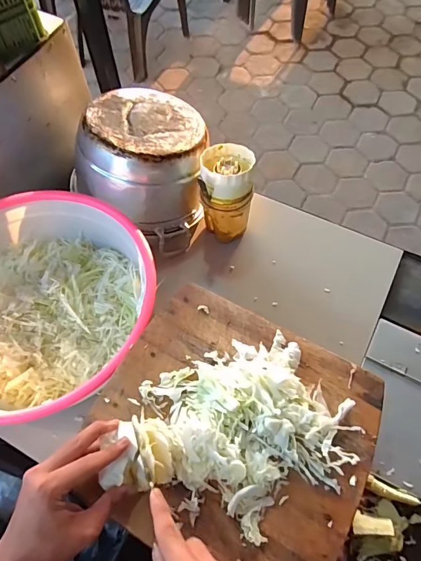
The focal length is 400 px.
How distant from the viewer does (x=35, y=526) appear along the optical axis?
352 mm

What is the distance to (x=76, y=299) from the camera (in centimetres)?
61.9

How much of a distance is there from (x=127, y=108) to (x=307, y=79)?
2123 millimetres

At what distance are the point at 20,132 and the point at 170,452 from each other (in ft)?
1.841

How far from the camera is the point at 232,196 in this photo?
621 millimetres

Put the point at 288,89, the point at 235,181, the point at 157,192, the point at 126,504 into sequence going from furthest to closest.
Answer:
the point at 288,89 > the point at 157,192 > the point at 235,181 > the point at 126,504

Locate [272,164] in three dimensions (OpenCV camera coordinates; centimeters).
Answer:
(32.5, -60.7, 209.3)

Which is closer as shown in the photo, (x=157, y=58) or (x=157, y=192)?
(x=157, y=192)

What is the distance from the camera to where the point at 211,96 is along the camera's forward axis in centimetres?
241.4

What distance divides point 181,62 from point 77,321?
245.5cm

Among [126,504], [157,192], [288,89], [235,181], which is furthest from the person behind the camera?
[288,89]

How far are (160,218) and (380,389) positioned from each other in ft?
1.408

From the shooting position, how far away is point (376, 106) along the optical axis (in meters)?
2.308

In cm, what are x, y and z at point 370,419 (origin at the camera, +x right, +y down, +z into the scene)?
(18.3, 15.9, 45.3)

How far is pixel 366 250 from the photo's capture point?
719 millimetres

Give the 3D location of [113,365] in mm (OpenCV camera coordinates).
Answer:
(-120, 106, 498)

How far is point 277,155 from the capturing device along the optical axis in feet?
6.998

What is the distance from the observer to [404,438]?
0.580 m

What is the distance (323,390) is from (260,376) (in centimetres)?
7.6

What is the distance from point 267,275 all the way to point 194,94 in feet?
6.732

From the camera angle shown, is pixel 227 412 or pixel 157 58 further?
pixel 157 58

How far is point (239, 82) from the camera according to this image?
8.090ft
